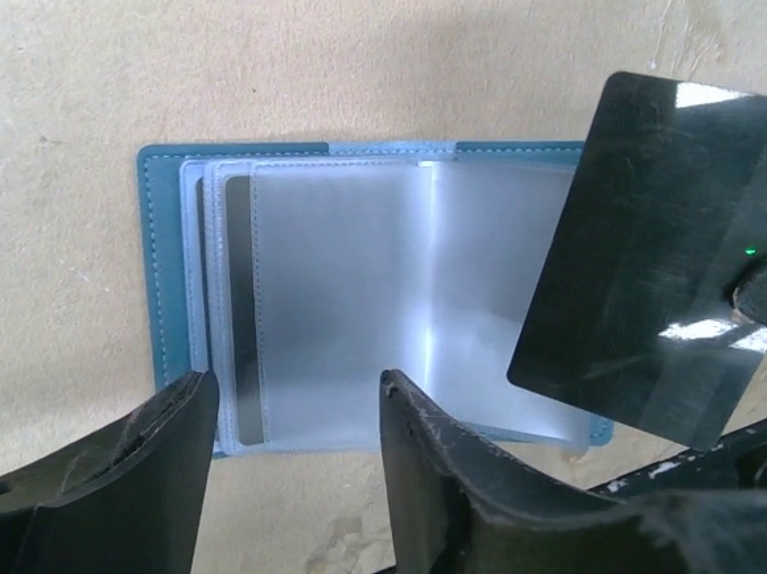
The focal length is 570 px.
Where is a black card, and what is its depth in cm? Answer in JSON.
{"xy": [718, 170], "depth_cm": 12.4}
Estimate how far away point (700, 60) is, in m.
0.216
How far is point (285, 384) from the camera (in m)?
0.183
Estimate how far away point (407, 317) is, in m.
0.189
